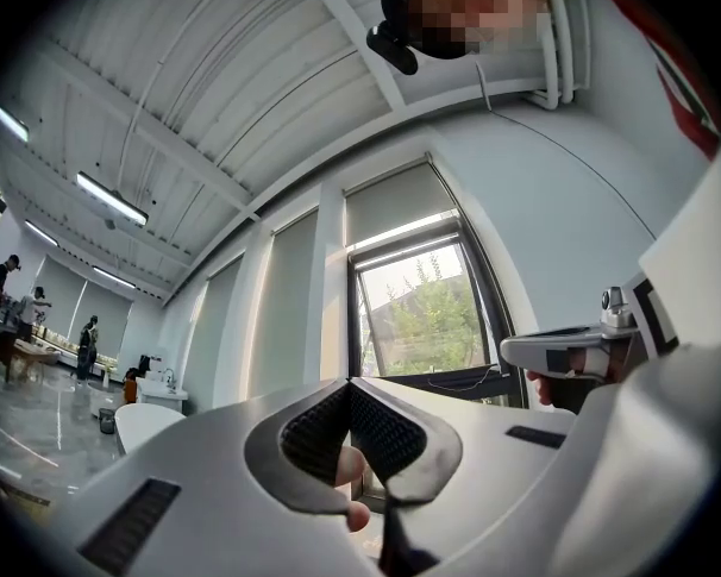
> What distance is point column 361, row 406 from the camera at?
A: 0.059 meters B: 0.039 meters C: 0.092 meters D: 0.025 meters
C: 0.092 meters
> Is the pane at column 431, row 321 or is point column 387, row 409 the farther one from the camera?
A: point column 387, row 409 B: the pane at column 431, row 321
B: the pane at column 431, row 321
> Which one is less deep in the scene, point column 300, row 262 or the grey screen at column 397, row 206?
A: point column 300, row 262 B: the grey screen at column 397, row 206
B: the grey screen at column 397, row 206
> Let me know the depth of point column 390, row 393.
A: 0.084 meters B: 0.179 meters C: 0.380 meters D: 0.807 meters
A: 0.084 meters
